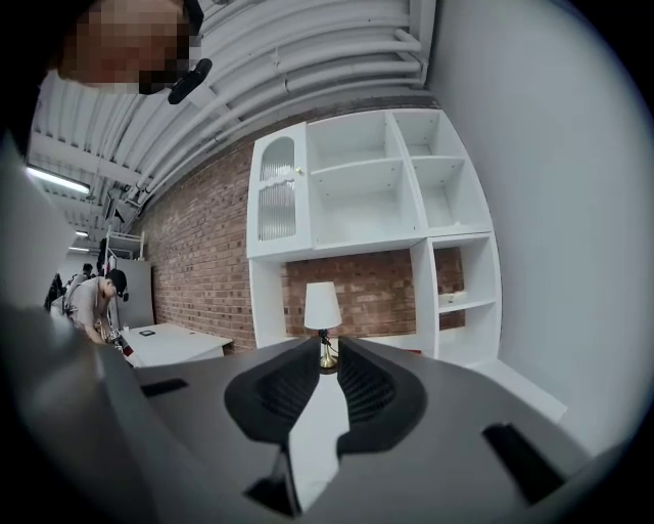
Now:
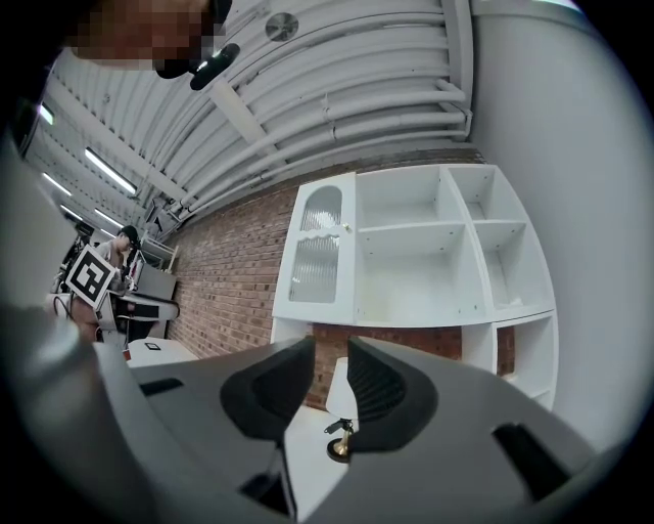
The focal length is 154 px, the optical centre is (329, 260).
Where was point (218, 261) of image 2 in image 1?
[187, 233]
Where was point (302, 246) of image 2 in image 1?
[263, 194]
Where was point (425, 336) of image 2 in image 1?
[381, 261]
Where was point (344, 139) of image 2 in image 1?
[297, 91]
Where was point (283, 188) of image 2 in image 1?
[240, 147]
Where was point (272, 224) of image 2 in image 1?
[234, 184]
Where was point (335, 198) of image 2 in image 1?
[289, 147]
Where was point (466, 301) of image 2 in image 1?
[409, 225]
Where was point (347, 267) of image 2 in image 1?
[303, 204]
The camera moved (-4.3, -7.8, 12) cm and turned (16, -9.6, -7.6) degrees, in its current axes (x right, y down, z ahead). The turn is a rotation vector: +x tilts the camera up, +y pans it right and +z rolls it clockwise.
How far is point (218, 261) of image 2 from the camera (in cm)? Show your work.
In image 1: (187, 233)
Lens distortion: too large to triangulate
Estimated depth ≈ 140.4 cm
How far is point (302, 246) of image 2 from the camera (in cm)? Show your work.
In image 1: (263, 194)
Lens distortion: small
With the camera's turn undone = (263, 194) rotated by (-16, 9.6, 7.6) degrees = (301, 237)
Parallax in y = 237 - 246 = -9 px, too small to triangulate
Estimated depth ≈ 60.9 cm
